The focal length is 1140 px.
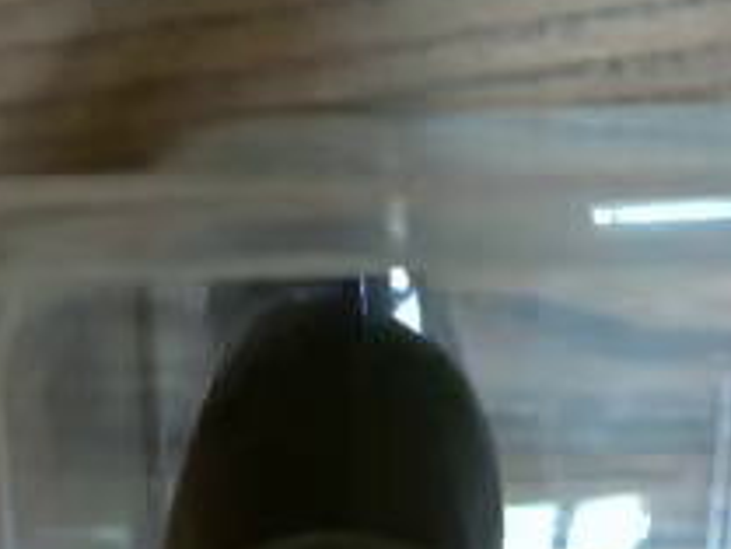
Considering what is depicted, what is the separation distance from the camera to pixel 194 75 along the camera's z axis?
0.167 meters

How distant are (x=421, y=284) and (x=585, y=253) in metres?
0.025

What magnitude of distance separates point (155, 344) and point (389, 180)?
0.145 ft

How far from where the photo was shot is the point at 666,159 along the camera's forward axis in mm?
171

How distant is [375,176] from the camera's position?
171 millimetres

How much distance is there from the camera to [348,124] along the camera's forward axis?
169mm

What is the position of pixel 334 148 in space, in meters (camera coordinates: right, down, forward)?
(-0.005, -0.019, 0.170)

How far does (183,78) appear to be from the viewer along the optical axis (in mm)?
167

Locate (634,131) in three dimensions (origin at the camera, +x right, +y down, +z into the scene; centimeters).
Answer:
(4.0, -2.1, 17.0)

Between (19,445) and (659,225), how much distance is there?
0.106m

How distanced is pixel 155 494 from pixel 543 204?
0.077m

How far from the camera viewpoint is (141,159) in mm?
170

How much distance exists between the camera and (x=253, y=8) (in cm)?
16.4

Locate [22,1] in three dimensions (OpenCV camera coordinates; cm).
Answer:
(-5.0, -4.0, 16.3)

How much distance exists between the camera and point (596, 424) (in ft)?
0.599

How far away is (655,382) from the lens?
7.12 inches
